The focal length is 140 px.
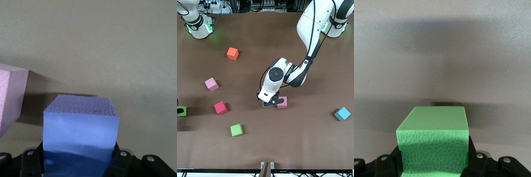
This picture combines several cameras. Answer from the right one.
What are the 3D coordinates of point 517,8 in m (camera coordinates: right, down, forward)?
(0.075, -0.080, 0.139)

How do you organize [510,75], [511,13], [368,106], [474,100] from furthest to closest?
1. [368,106]
2. [474,100]
3. [510,75]
4. [511,13]

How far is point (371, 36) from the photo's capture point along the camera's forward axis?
0.598ft

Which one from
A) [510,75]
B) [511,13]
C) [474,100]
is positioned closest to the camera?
[511,13]

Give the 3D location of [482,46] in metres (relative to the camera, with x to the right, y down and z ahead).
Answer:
(0.045, -0.046, 0.158)

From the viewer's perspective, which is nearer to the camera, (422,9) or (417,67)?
(422,9)

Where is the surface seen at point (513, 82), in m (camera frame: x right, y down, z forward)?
(0.084, -0.007, 0.164)

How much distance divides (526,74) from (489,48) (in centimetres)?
5.2

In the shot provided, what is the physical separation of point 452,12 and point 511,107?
13.2cm

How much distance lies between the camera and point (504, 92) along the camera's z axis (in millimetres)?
171

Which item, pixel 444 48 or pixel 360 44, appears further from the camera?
pixel 360 44

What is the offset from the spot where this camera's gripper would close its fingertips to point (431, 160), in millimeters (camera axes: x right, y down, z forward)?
(-4, 3, -40)

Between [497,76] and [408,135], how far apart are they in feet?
0.384

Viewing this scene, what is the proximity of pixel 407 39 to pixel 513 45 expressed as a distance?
0.121 metres

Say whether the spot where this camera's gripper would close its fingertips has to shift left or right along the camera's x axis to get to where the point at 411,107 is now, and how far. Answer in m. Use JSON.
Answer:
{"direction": "left", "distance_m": 0.038}

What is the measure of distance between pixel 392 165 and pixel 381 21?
0.158 metres

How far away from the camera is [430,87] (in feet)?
0.621

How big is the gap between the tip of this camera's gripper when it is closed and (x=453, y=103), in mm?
52

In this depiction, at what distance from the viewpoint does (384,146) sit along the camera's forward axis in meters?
0.246

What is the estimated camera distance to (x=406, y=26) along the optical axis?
0.168 metres

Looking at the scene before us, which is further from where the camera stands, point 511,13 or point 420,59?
point 420,59

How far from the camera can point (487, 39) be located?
0.507 ft

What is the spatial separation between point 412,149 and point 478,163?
57 mm

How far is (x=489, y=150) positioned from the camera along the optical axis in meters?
0.205

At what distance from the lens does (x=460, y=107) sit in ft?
0.570

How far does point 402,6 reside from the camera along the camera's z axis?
0.531ft

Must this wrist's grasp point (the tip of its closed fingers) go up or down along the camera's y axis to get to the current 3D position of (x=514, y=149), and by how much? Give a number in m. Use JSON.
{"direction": "down", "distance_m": 0.026}
